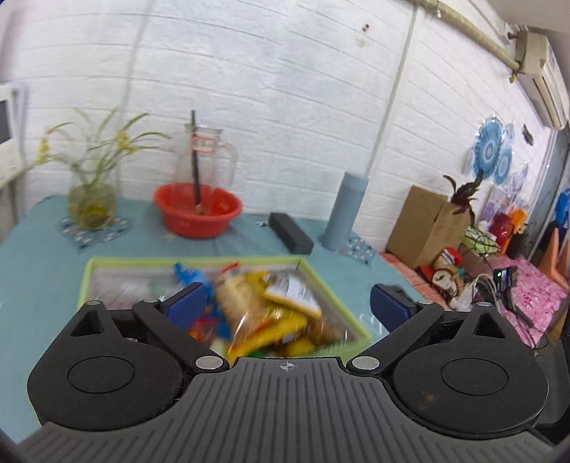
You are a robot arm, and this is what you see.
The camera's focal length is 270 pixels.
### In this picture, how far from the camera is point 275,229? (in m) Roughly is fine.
approximately 0.64 meters

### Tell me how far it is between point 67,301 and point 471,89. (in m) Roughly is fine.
approximately 1.32 meters

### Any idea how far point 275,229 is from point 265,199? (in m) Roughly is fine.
approximately 0.11 meters

